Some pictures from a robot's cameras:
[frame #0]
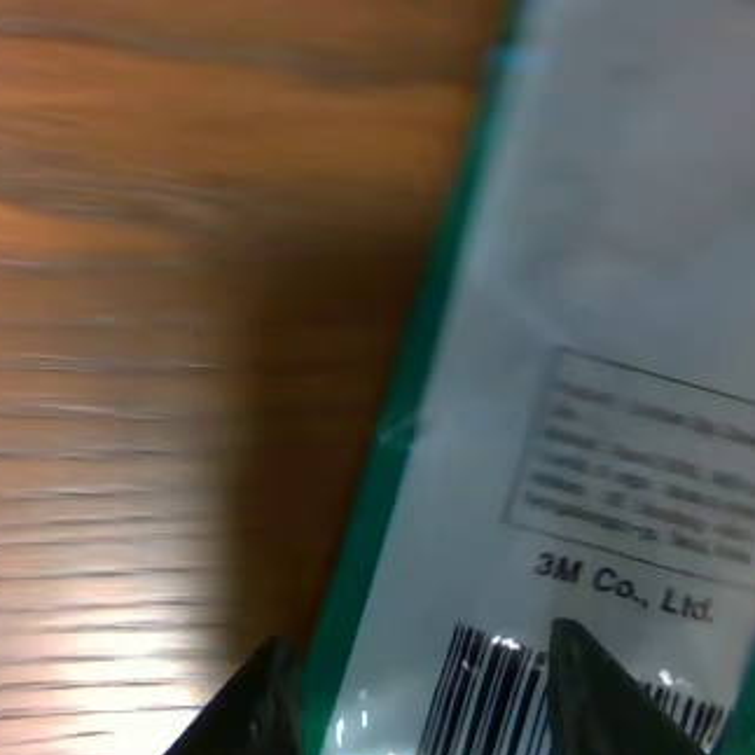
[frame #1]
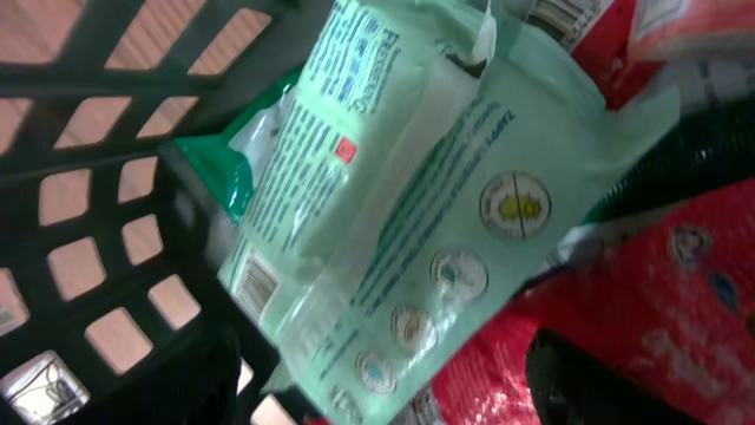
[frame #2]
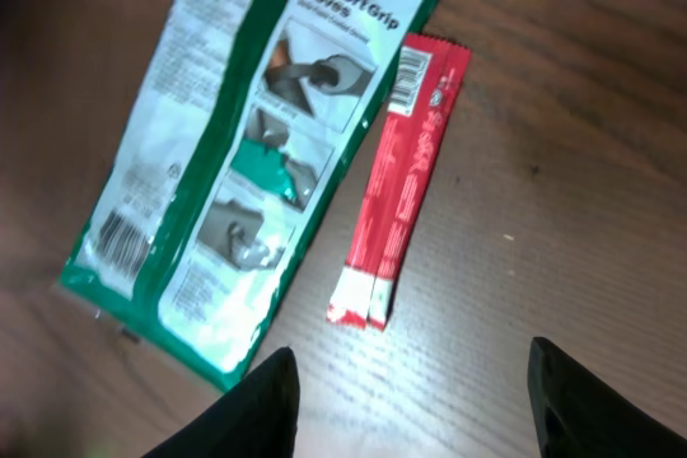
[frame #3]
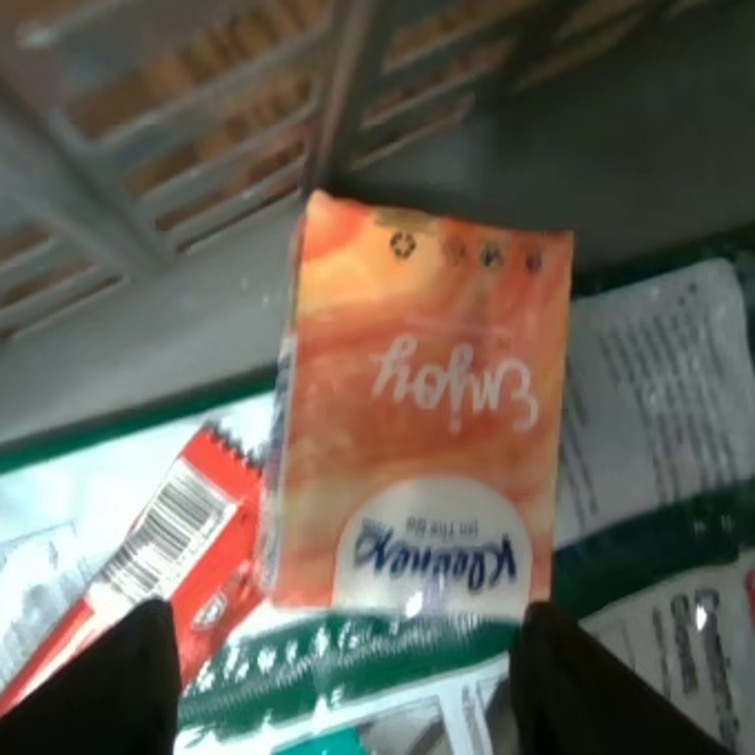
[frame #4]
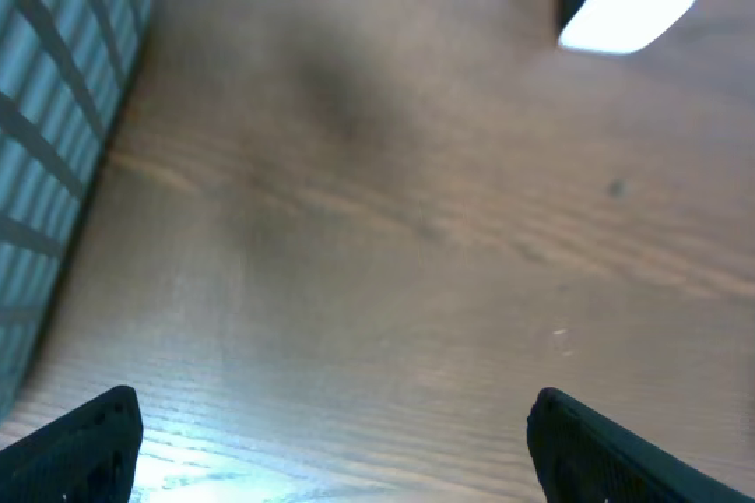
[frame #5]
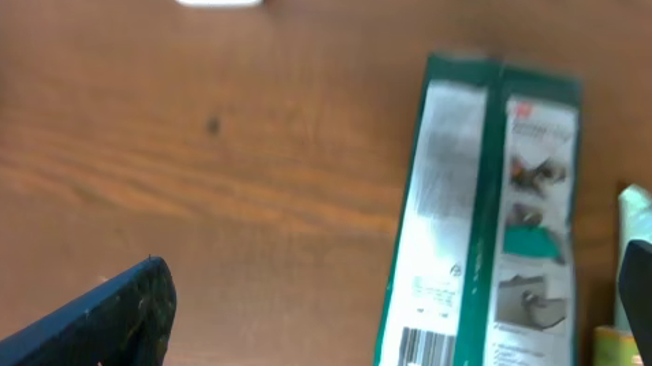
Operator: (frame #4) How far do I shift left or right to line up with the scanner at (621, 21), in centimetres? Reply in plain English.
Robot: I need to move sideways to line up with the scanner at (621, 21), and the move is 24.0 cm to the right.
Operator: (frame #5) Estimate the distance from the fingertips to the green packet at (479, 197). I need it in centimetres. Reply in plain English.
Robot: The gap between the jaw tips and the green packet at (479, 197) is about 25.4 cm.
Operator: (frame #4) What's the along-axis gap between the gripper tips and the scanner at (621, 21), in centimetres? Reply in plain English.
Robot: The forward offset of the scanner at (621, 21) from the gripper's fingertips along the approach axis is 35.0 cm.
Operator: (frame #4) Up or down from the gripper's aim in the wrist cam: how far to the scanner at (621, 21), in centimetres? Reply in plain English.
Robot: On the wrist cam picture, the scanner at (621, 21) is away from where the fingers aim, vertically, by 8.0 cm up.
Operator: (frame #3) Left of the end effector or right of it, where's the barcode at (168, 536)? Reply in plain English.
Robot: The barcode at (168, 536) is positioned to the gripper's left.
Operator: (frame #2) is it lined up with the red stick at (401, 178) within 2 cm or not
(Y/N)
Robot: Y
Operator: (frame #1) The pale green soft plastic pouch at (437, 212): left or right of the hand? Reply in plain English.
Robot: With the gripper as reference, the pale green soft plastic pouch at (437, 212) sits to the right.
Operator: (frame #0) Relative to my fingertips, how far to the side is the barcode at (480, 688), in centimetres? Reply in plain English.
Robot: The side offset from the fingertips to the barcode at (480, 688) works out to 1.0 cm to the right.
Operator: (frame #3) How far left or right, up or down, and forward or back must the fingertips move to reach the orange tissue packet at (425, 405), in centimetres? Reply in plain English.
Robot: The gripper-frame move from the fingertips to the orange tissue packet at (425, 405) is 1.6 cm to the right, 1.4 cm up and 4.0 cm forward.
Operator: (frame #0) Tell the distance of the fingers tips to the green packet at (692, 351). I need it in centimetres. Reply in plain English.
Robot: Measured from the fingertips, the green packet at (692, 351) is 5.6 cm away.
